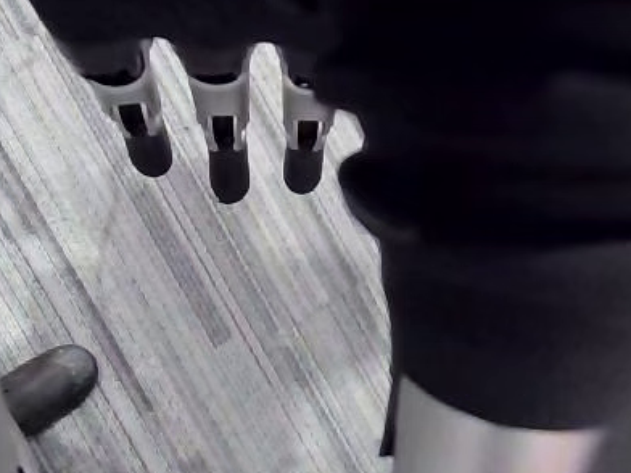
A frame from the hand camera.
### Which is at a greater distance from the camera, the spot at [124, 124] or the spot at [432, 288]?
The spot at [124, 124]

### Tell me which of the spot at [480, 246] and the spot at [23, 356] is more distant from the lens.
The spot at [23, 356]

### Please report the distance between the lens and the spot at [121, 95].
About 5.1 in

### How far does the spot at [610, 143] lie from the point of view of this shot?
About 2.1 in

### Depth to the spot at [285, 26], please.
About 2.7 in

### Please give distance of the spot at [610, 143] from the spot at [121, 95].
About 4.5 in

